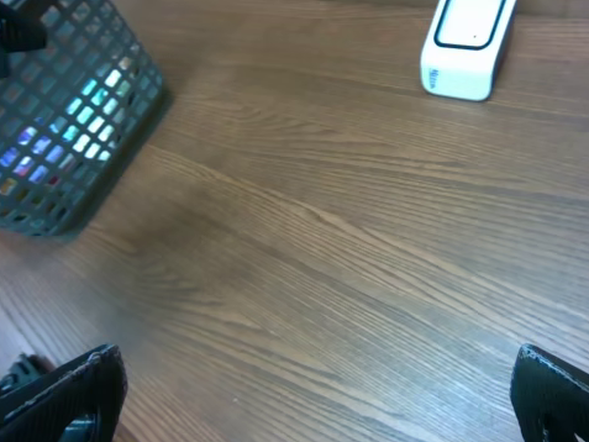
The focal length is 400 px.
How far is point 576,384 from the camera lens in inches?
2.73

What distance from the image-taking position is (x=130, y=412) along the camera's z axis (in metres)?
0.50

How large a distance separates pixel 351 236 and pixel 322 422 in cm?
20.7

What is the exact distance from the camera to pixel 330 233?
49.8cm

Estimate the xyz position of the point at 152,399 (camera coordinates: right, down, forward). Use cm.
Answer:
(-17.2, 21.7, 49.5)

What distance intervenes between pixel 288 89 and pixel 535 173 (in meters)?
0.39

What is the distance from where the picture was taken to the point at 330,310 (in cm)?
45.5

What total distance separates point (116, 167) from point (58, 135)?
11.5 cm

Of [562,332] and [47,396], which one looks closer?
[47,396]

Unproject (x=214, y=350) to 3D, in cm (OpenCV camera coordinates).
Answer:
(-9.7, 15.7, 49.2)

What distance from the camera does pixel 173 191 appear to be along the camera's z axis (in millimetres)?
644

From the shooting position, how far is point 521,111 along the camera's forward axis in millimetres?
470

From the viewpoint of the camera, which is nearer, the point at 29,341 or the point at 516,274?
the point at 516,274

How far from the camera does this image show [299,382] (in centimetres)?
43.3

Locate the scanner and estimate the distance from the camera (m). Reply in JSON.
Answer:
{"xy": [466, 45], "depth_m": 0.465}

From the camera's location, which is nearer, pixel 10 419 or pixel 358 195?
pixel 10 419

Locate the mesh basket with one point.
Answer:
[36, 122]

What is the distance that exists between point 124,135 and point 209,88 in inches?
6.71

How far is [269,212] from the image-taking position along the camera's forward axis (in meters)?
0.55
